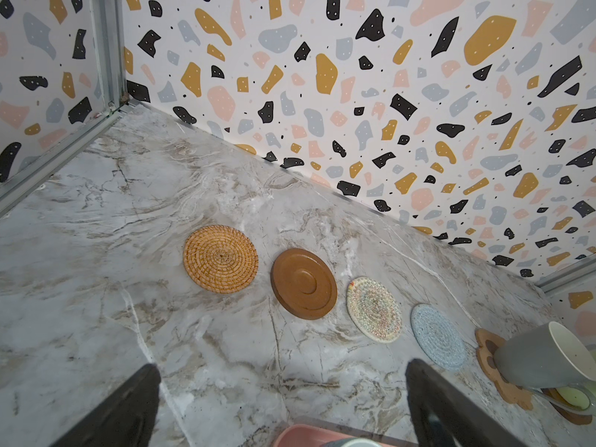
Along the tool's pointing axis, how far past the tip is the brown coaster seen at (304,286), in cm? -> approx. 25.0 centimetres
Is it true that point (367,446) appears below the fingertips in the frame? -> yes
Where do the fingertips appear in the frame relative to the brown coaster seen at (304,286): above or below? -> below
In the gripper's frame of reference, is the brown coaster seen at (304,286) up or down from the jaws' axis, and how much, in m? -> down by 0.149 metres
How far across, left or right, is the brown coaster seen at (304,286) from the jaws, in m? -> right by 0.039 metres
